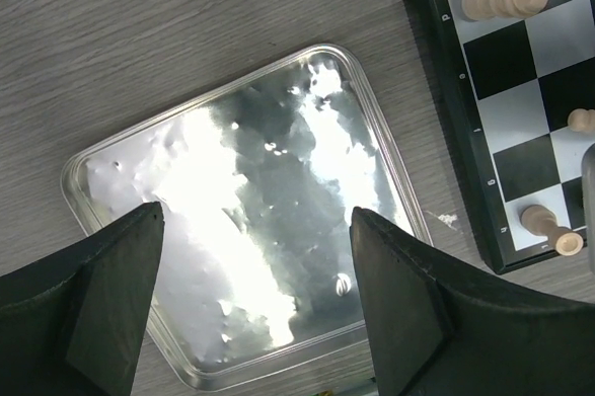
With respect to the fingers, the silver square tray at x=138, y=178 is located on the left.
